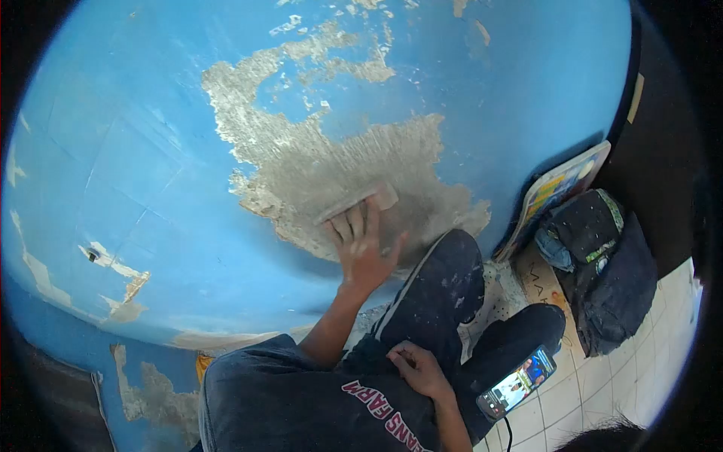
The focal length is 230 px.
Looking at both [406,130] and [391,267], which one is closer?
[406,130]

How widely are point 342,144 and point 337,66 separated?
0.09m

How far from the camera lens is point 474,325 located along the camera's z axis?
76.4 cm

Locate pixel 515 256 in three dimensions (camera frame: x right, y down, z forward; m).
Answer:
(0.657, 0.119, 0.782)

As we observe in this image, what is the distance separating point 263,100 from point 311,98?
0.149 ft

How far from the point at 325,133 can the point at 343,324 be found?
0.31 m

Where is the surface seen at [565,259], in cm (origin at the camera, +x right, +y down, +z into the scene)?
(50.9, 7.9, 38.4)

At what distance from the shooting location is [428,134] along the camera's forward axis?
0.26m

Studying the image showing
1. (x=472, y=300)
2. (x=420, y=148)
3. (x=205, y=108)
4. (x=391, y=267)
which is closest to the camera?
(x=205, y=108)

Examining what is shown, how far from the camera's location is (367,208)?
0.34 meters

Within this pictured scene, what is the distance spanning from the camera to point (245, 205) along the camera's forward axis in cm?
28.1

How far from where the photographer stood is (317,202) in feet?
1.04

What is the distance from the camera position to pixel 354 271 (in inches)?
14.83

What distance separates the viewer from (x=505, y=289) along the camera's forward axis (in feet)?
2.60

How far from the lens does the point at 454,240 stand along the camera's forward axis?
1.534ft

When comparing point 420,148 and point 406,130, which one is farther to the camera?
point 420,148

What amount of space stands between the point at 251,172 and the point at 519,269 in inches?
37.03

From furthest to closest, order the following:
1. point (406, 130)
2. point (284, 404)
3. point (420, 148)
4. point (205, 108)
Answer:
point (420, 148) > point (406, 130) > point (284, 404) > point (205, 108)

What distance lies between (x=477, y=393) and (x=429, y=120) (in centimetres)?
45.8

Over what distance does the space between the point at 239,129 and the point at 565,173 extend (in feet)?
1.98

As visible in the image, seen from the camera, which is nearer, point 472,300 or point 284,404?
point 284,404

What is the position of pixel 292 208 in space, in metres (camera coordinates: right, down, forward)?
(-0.088, -0.026, 0.313)

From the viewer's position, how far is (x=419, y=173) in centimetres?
31.9
